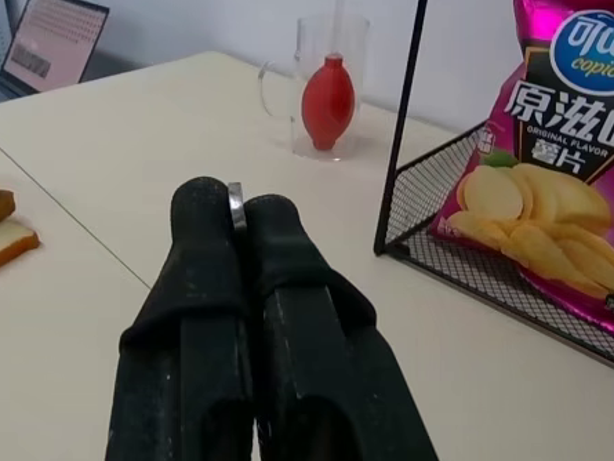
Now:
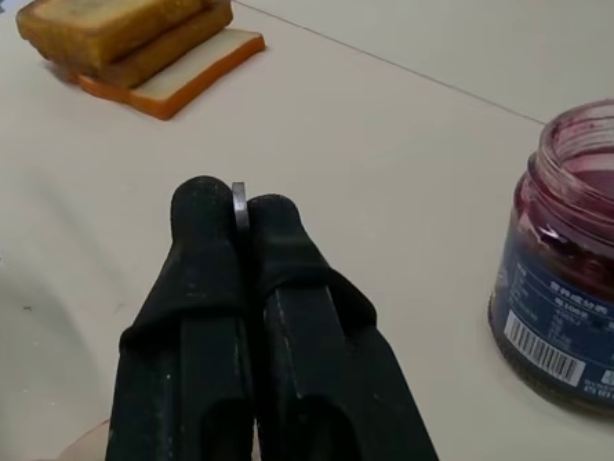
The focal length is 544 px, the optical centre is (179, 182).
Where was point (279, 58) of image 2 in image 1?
[46, 261]
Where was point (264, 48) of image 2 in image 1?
[37, 246]
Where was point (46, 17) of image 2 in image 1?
out of view
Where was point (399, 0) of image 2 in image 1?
hidden
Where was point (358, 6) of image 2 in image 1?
[139, 207]
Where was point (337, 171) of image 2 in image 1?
[44, 419]
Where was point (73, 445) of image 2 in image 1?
out of view
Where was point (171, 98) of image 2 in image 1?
out of view
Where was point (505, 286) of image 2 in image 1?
out of view
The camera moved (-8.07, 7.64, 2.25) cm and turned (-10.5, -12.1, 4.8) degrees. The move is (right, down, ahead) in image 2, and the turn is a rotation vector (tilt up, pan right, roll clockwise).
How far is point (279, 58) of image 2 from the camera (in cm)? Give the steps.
Match in image 1: (46, 261)
Lens distortion: small
Corrected for the turn = (46, 261) rotated by (10.5, 12.1, -4.8) degrees = (167, 165)
Parallax in x = 167 − 279 = -112 px
Pixels from centre = 167 − 179 = -12 px
Depth = (focal length × move right − pixels from centre × move ahead) ÷ parallax = (544 × (-8.07) − (-12) × 2.25) ÷ (-112) = (-4390.08 − (-27)) ÷ (-112) = -4363.08 ÷ (-112) = 39.0 cm
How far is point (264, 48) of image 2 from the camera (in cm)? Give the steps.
Match in image 1: (37, 246)
Lens distortion: small
Corrected for the turn = (37, 246) rotated by (10.5, 12.1, -4.8) degrees = (157, 152)
Parallax in x = 157 − 264 = -107 px
Pixels from centre = 157 − 179 = -22 px
Depth = (focal length × move right − pixels from centre × move ahead) ÷ parallax = (544 × (-8.07) − (-22) × 2.25) ÷ (-107) = (-4390.08 − (-49.5)) ÷ (-107) = -4340.58 ÷ (-107) = 40.6 cm
